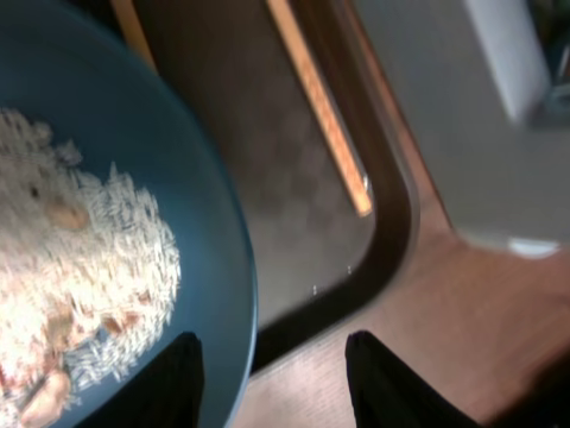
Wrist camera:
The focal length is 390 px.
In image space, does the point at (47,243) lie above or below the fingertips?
above
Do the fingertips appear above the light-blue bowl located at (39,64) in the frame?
no
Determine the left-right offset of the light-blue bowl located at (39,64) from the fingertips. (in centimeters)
8.0 cm left
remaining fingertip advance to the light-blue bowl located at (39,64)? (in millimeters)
72 mm
